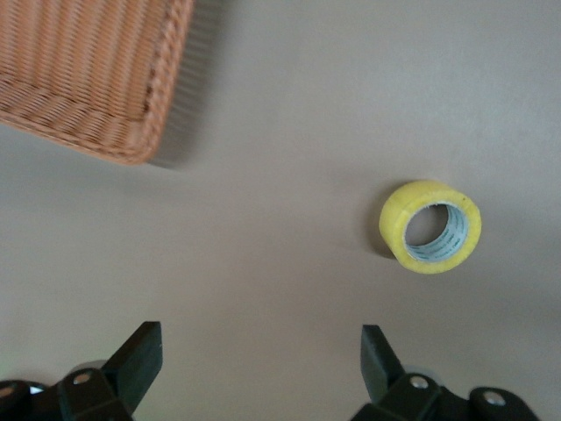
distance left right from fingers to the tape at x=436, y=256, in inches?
8.1 inches to the right.
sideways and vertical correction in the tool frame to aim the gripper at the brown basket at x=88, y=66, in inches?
8.3 inches to the left, then 8.3 inches up.
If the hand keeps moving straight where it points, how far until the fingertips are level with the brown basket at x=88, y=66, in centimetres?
Roughly 23.6 centimetres.
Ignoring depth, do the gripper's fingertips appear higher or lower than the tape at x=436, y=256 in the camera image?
Lower.
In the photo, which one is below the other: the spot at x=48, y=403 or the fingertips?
The spot at x=48, y=403.
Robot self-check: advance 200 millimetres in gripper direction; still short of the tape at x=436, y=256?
Yes.
